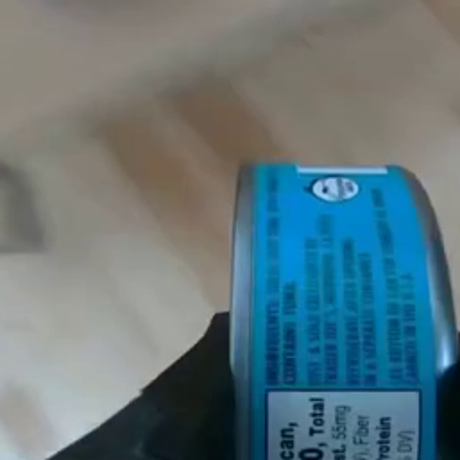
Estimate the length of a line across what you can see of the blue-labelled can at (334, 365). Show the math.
Real span ~ 3.2 cm
Edges: (231, 365), (453, 365)
Span in the image = 453 - 231 = 222 px
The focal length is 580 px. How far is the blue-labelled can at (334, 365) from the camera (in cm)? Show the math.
Depth = focal length * real span / span in the image = 580 * 3.2 / 222 = 8.4 cm
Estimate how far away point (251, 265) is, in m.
0.09
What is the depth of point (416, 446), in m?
0.08
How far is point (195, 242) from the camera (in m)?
0.32
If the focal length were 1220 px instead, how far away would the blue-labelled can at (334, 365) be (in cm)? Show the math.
Depth = focal length * real span / span in the image = 1220 * 3.2 / 222 = 17.6 cm
